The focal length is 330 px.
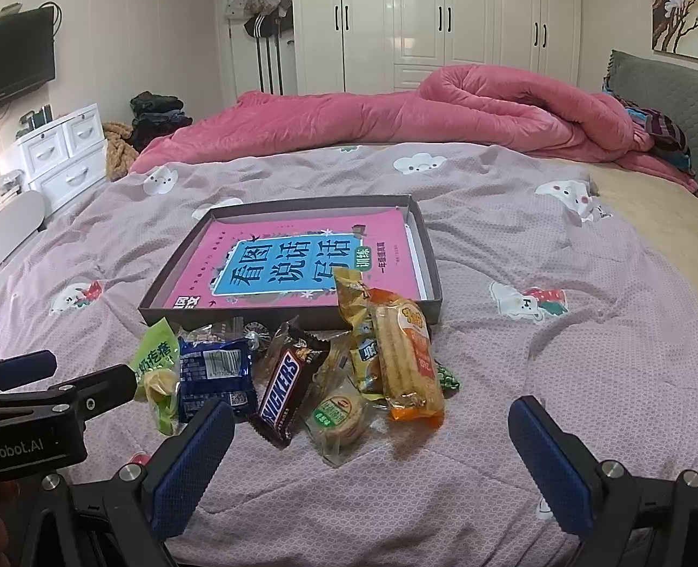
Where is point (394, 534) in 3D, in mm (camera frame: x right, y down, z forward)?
(24, 150, 157)

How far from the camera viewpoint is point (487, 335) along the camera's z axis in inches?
10.62

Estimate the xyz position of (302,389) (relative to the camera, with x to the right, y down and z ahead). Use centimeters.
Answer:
(-3.2, 7.2, 21.9)

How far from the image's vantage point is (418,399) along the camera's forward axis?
197 mm

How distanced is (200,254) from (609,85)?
6.122 ft

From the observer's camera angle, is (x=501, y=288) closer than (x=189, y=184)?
Yes

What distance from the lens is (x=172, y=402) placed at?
0.22 metres

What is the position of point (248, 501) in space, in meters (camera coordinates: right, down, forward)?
(-0.070, 0.142, 0.178)

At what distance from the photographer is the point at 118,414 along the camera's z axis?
0.23 m

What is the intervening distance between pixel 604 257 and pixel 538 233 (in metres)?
0.10

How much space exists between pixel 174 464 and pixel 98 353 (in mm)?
302

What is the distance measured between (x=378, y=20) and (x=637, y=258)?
2.63 meters

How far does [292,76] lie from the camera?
2.85 metres

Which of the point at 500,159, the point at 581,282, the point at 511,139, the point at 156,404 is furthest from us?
the point at 511,139

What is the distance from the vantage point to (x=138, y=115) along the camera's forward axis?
5.791 feet

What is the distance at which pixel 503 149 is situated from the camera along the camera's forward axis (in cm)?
61.3

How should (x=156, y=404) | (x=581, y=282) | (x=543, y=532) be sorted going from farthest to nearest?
(x=581, y=282) → (x=156, y=404) → (x=543, y=532)

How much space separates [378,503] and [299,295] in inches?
8.53

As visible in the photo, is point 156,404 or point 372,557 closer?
point 372,557

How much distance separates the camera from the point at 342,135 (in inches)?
32.11

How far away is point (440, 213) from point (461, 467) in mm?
343

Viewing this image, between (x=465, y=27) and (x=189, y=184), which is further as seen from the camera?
(x=465, y=27)

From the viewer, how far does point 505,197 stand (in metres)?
0.47
